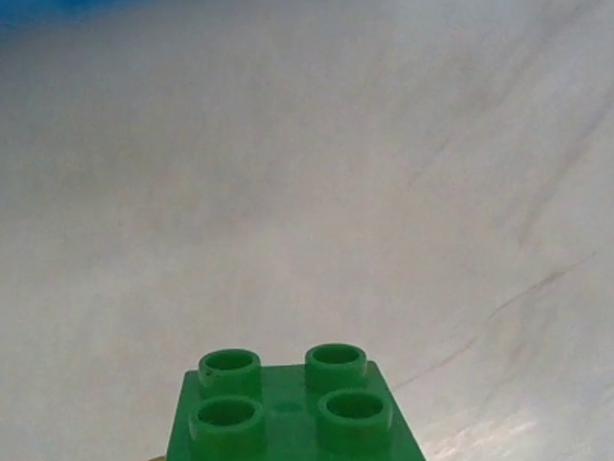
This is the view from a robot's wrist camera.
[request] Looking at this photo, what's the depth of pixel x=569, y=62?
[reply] The distance between the lens and pixel x=569, y=62 is 7.6 inches.
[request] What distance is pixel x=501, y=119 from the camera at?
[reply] Along the camera's viewing axis, pixel x=501, y=119 is 7.5 inches out.
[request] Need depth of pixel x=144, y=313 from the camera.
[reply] The estimated depth of pixel x=144, y=313 from the camera is 6.9 inches.
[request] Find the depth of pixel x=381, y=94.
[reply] Seen from the camera, pixel x=381, y=94 lies at a depth of 7.2 inches.
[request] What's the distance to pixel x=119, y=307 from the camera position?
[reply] In this image, the depth of pixel x=119, y=307 is roughly 6.8 inches.
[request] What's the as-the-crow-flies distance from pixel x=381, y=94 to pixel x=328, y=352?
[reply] Pixel x=328, y=352 lies at a distance from pixel x=381, y=94 of about 4.4 inches.
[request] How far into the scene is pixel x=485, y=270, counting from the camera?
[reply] The range from the camera to pixel x=485, y=270 is 7.6 inches.
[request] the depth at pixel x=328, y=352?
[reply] Pixel x=328, y=352 sits 3.6 inches from the camera.
